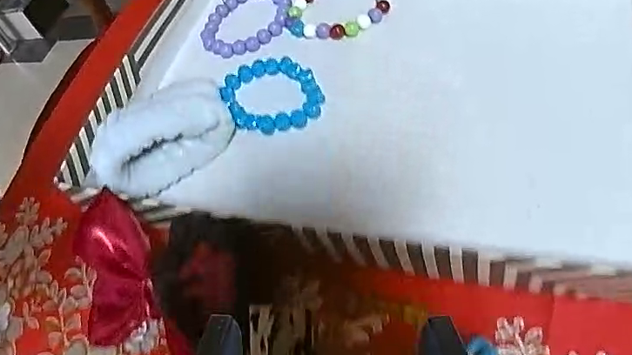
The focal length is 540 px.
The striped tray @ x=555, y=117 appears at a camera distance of 259 millimetres.
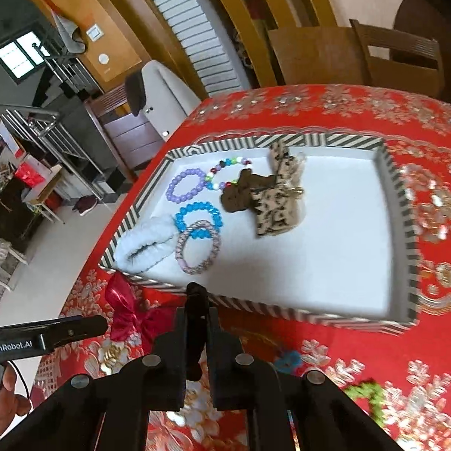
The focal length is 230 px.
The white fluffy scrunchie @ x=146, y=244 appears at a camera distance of 263 millimetres.
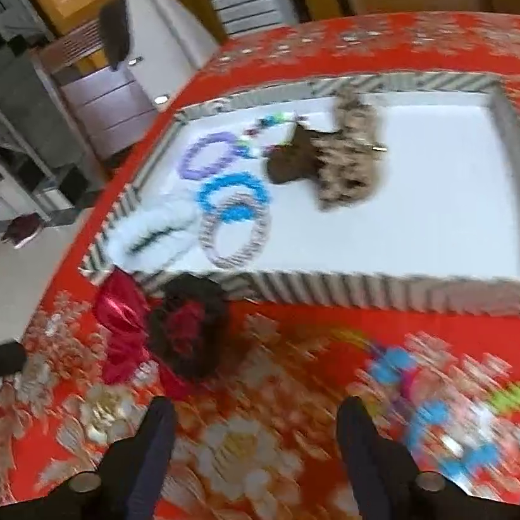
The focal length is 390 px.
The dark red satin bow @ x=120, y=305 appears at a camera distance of 256 millimetres.
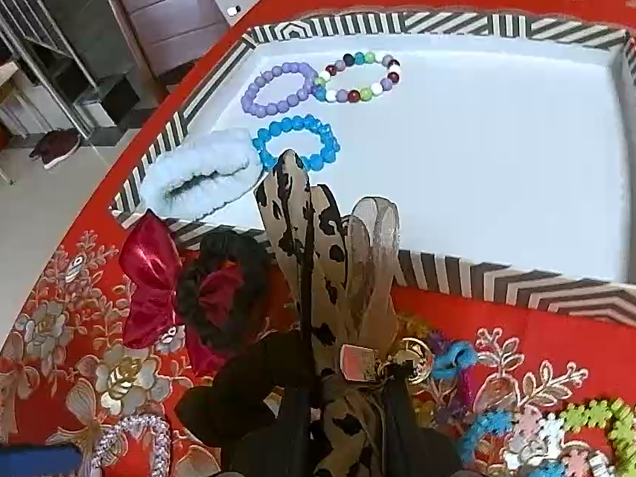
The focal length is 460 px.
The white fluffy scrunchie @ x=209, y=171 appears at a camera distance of 281 millimetres.
